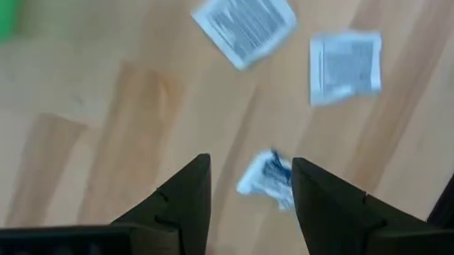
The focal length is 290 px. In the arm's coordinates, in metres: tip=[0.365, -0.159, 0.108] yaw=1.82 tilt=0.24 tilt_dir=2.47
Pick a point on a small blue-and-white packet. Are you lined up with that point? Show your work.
Small blue-and-white packet: at (266, 180)
Spot straight below the gripper: (216, 118)
Gap right in the image: about 0.038 m
Gap up in the image: about -0.049 m
Image right, in the arm's axes = (cos(yaw), sin(yaw)) = (cos(1.82), sin(1.82)) = (-0.247, 0.969)
Image up, in the arm's axes = (-sin(yaw), cos(yaw)) = (-0.969, -0.247)
Move = gap right * image right + gap up * image up = 0.038 * (-0.247, 0.969) + (-0.049) * (-0.969, -0.247) = (0.038, 0.049) m
Goal = tip + move = (0.365, -0.159) + (0.038, 0.049) = (0.403, -0.110) m
Distance to move = sqrt(0.038^2 + 0.049^2) = 0.062 m
Lined up (within 0.02 m)? 0.062 >= 0.02, so no
